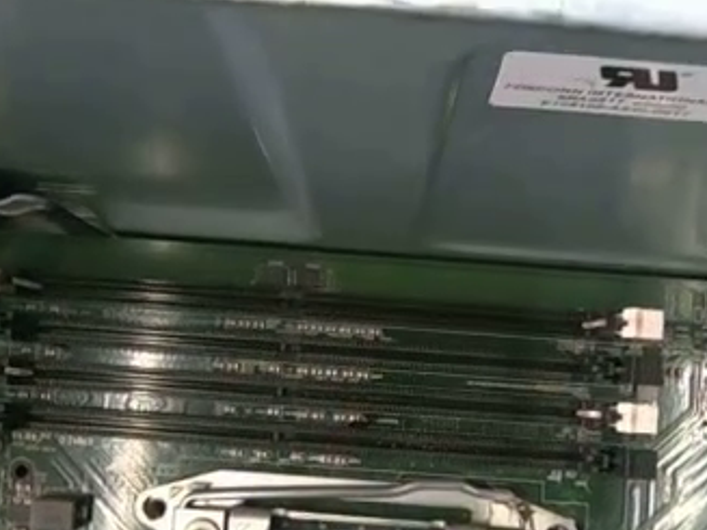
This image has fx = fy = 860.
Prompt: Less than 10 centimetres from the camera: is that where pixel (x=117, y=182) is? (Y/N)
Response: N.

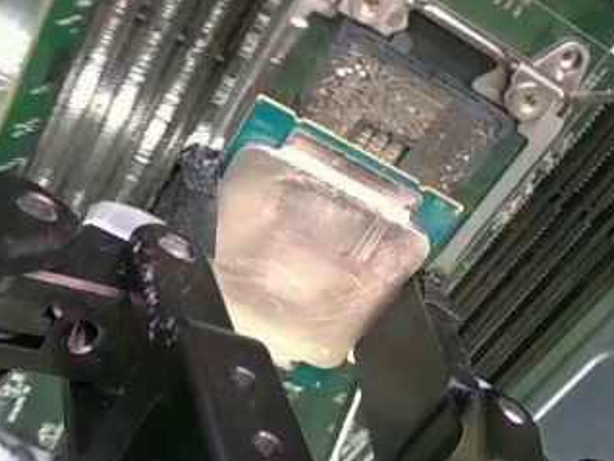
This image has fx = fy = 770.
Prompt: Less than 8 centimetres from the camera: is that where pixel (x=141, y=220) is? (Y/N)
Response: N.

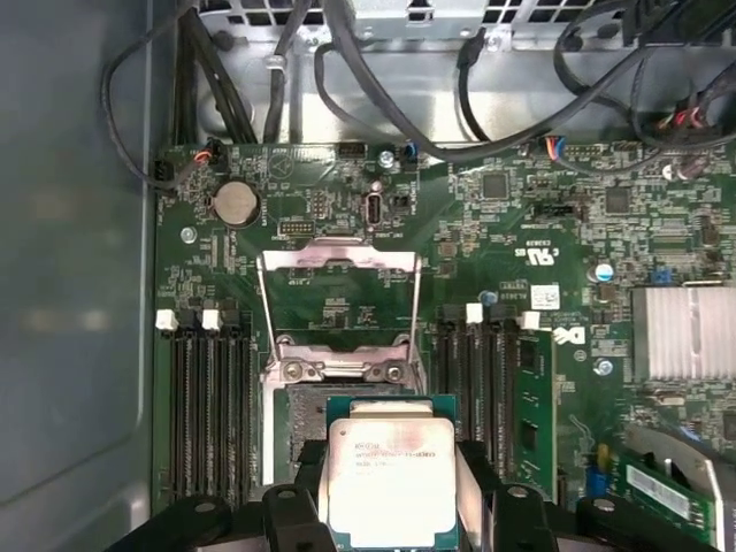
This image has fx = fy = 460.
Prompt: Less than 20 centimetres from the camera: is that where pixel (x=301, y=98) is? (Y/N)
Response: N.

